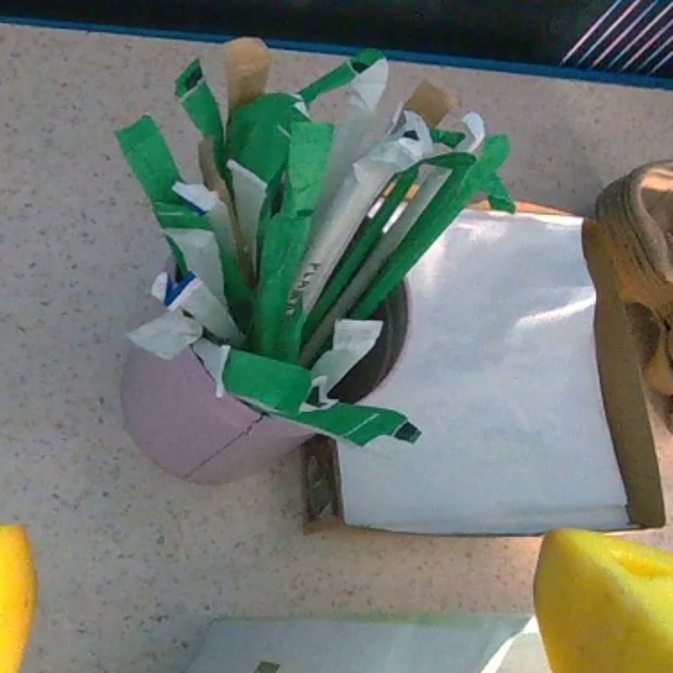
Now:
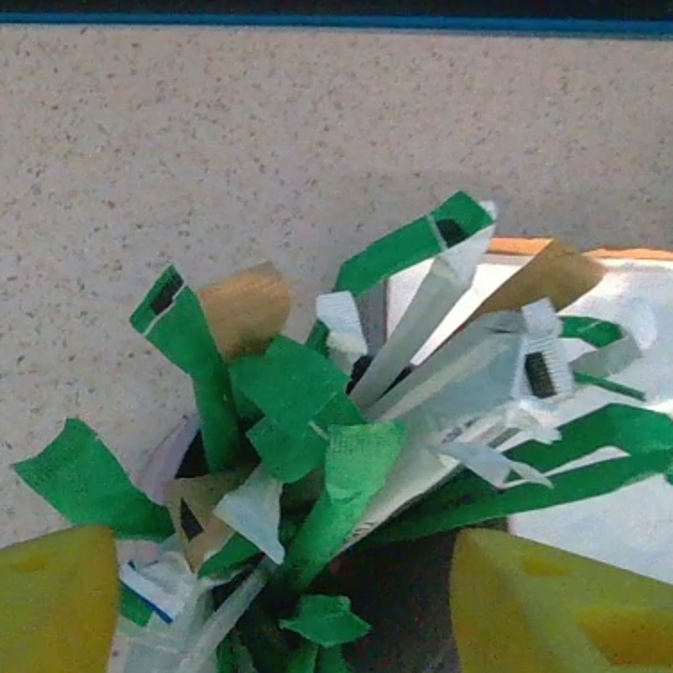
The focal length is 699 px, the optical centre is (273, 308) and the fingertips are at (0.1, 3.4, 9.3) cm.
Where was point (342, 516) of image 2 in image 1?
[297, 208]
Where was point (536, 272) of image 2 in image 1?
[410, 96]
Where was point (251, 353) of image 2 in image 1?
[246, 102]
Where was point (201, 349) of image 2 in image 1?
[213, 116]
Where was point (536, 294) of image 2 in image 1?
[411, 108]
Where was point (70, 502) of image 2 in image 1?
[140, 166]
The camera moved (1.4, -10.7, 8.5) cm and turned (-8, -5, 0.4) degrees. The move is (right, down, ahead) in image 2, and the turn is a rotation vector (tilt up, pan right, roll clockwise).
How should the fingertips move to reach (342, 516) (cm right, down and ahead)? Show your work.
In image 1: (297, 208)
Lens distortion: small
Corrected for the turn = (297, 208) rotated by (8, 5, -0.4) degrees = (359, 104)
Shift in y = 104 − 516 = -412 px
Pixels from centre = 104 − 308 = -204 px
Depth = (focal length × move down − pixels from centre × move ahead) ÷ shift = (699 × (-10.7) − (-204) × 8.5) ÷ (-412) = (-7479.3 − (-1734)) ÷ (-412) = -5745.3 ÷ (-412) = 13.9 cm
Right of the camera = (x − centre x) × depth ÷ focal length = (342 − 273) × 13.9 ÷ 699 = 1.4 cm
Down from the camera = (y − centre y) × depth ÷ focal length = (516 − 308) × 13.9 ÷ 699 = 4.1 cm
Offset = (right, down, depth) − fingertips = (1.4, 4.1, 13.9) − (0.1, 3.4, 9.3) = (1.3, 0.7, 4.6) cm
Would the fingertips close on that exact spot? no
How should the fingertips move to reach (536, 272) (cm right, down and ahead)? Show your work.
In image 1: (410, 96)
Lens distortion: small
Corrected for the turn = (410, 96) rotated by (8, 5, -0.4) degrees = (482, -24)
Shift in y = -24 − 272 = -296 px
Pixels from centre = -24 − 308 = -332 px
Depth = (focal length × move down − pixels from centre × move ahead) ÷ shift = (699 × (-10.7) − (-332) × 8.5) ÷ (-296) = (-7479.3 − (-2822)) ÷ (-296) = -4657.3 ÷ (-296) = 15.7 cm
Right of the camera = (x − centre x) × depth ÷ focal length = (536 − 273) × 15.7 ÷ 699 = 5.9 cm
Down from the camera = (y − centre y) × depth ÷ focal length = (272 − 308) × 15.7 ÷ 699 = -0.8 cm
Offset = (right, down, depth) − fingertips = (5.9, -0.8, 15.7) − (0.1, 3.4, 9.3) = (5.8, -4.2, 6.4) cm
Would the fingertips close on that exact spot? no
